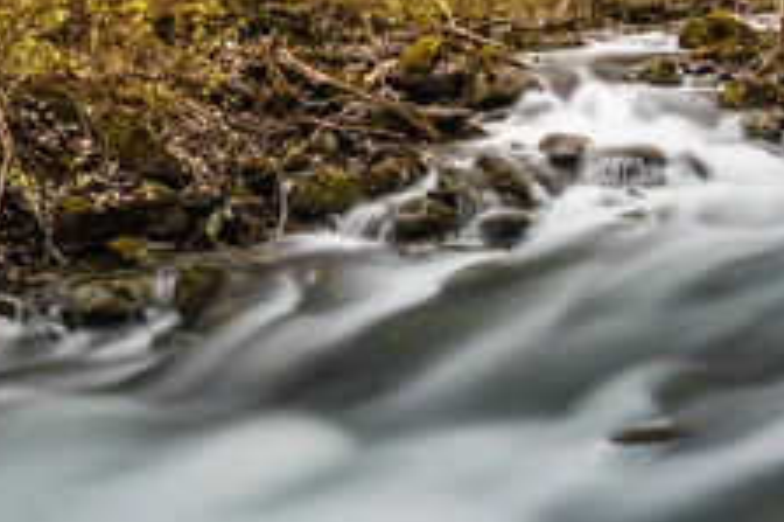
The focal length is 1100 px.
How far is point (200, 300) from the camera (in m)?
4.516
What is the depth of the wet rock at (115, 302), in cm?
438.3
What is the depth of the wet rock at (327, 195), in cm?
534.8
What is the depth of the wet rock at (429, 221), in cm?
539.8
